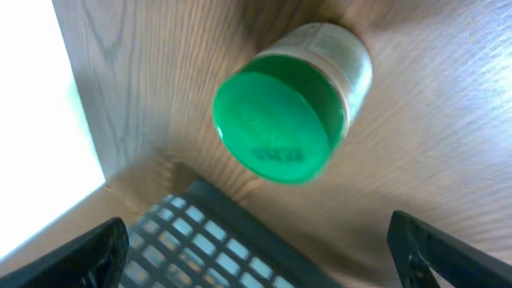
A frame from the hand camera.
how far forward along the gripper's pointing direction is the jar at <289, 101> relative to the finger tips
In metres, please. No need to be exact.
0.04 metres
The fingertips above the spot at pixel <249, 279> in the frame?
yes
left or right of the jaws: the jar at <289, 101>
right
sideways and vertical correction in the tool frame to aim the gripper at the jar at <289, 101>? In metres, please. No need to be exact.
0.02 metres to the right, 0.04 metres up
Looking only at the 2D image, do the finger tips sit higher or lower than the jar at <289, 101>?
lower
